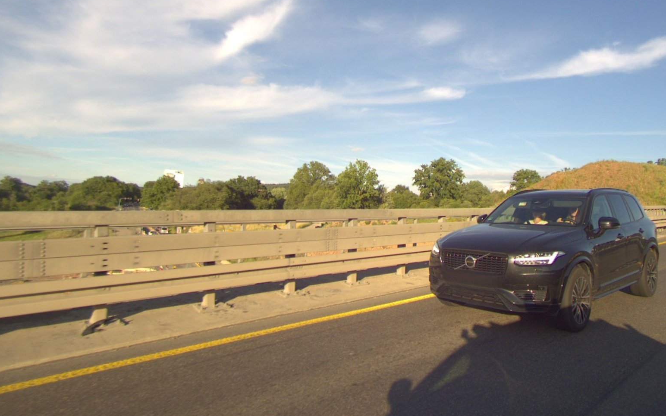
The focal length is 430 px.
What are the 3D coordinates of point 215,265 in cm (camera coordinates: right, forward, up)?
(-155, 572, -73)

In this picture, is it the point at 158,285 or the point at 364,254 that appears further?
the point at 158,285

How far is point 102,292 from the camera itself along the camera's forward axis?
4665cm

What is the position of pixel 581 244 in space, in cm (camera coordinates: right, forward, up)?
(299, 507, -42)

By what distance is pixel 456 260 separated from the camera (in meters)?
5.79

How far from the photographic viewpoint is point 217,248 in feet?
18.9

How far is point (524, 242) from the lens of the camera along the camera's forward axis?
16.8 feet

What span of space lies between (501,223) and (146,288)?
46.1 meters

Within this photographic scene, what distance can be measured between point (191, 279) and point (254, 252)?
150 ft

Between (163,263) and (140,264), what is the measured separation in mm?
261

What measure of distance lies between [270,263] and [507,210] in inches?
154

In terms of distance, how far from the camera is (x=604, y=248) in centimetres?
551

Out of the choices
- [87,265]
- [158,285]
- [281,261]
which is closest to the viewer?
[87,265]

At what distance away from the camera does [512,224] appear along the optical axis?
251 inches

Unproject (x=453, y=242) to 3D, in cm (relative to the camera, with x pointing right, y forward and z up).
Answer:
(170, 597, -47)

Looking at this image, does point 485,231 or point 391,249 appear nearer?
point 485,231

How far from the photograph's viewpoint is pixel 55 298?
45138mm

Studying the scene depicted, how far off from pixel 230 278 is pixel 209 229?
4769 cm

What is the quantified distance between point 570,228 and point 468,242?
1.35 m

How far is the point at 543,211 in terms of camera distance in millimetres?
7157

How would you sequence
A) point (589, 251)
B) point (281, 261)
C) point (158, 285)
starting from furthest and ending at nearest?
point (158, 285) → point (281, 261) → point (589, 251)

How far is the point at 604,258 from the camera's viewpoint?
18.0 feet

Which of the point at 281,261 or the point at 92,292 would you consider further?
the point at 92,292
